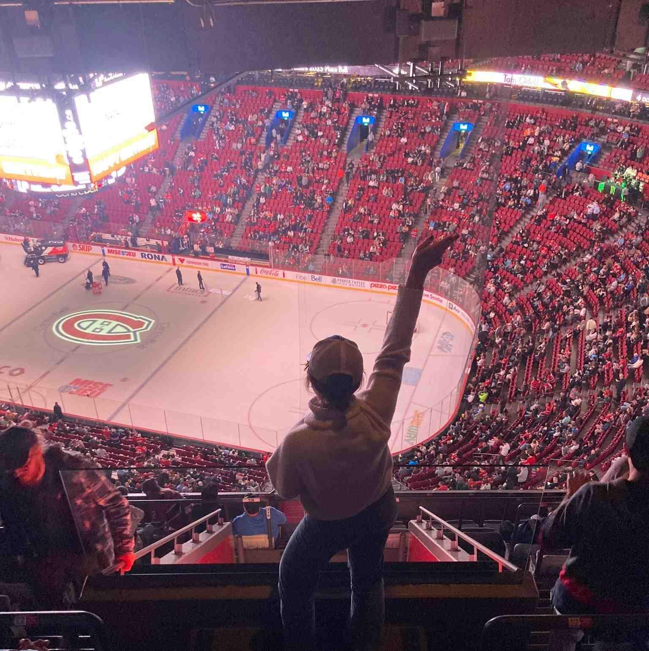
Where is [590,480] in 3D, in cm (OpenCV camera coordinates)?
(118, 69, 281)

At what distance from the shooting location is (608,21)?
475 centimetres

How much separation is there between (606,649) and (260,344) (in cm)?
1759

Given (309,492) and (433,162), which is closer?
(309,492)

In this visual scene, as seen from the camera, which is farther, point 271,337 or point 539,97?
point 539,97

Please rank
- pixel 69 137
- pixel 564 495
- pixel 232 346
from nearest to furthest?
pixel 564 495
pixel 69 137
pixel 232 346

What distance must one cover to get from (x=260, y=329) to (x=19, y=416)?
7527 mm

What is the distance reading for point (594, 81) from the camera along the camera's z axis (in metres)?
23.5

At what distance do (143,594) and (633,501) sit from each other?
1.90 m

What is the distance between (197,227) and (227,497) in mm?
24501

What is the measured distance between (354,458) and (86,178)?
410 inches

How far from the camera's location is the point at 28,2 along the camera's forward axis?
15.8 ft

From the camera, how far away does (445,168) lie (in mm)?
19547

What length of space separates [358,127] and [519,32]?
22922 millimetres

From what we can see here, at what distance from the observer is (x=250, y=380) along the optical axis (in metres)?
17.9

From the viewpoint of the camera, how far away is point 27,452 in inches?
104

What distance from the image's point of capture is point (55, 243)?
2625cm

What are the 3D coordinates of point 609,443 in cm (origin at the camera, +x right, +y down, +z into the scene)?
(569, 235, 1260)

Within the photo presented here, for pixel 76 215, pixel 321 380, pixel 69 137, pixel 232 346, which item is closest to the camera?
pixel 321 380

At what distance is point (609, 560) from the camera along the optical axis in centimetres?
237

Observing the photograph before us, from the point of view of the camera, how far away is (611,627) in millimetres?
2162

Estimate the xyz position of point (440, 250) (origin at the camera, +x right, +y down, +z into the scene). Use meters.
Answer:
(0.45, -0.29, 2.47)

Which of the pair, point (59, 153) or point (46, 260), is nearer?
point (59, 153)
